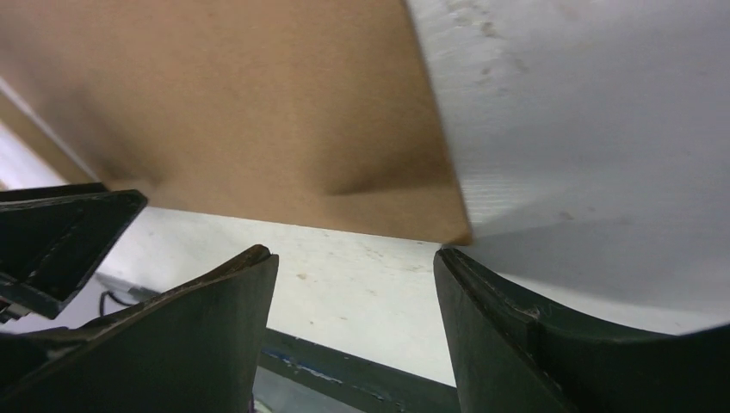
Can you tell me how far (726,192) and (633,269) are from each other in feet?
0.113

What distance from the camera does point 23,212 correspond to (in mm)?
199

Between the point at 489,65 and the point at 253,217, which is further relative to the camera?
the point at 253,217

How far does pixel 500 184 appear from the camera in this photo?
11.2 cm

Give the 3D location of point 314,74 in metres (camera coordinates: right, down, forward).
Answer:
(-0.015, -0.042, 0.118)

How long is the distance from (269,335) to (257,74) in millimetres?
317

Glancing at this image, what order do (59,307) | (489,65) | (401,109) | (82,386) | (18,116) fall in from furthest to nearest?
(18,116) > (59,307) > (401,109) > (489,65) > (82,386)

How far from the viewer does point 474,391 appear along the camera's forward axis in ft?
0.334

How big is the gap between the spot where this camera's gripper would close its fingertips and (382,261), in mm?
30

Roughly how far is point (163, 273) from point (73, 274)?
0.230 metres

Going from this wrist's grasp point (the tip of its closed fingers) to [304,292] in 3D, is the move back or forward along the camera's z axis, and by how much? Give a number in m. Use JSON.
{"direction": "forward", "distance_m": 0.104}

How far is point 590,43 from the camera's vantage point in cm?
7.7

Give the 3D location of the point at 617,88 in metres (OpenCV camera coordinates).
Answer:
(0.055, -0.026, 0.080)

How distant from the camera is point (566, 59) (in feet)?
0.265

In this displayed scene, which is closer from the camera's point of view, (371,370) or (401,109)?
(401,109)

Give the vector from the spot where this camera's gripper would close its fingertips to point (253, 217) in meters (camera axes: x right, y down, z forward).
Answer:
(-0.058, -0.012, 0.061)

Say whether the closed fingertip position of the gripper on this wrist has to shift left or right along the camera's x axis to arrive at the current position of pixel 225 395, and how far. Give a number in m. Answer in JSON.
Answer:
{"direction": "left", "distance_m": 0.033}

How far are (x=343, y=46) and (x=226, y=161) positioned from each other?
0.333 feet

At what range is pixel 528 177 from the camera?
0.348ft

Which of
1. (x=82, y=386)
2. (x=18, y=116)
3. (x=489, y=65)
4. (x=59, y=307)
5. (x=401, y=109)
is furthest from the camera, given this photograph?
(x=18, y=116)

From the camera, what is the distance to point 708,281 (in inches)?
3.95

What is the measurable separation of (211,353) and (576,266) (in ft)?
0.363

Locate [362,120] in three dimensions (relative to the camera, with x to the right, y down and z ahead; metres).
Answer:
(0.000, -0.028, 0.122)

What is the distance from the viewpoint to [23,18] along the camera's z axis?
185mm

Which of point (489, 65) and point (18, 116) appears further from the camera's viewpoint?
point (18, 116)

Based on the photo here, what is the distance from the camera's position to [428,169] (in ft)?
0.402

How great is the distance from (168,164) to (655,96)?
225 mm
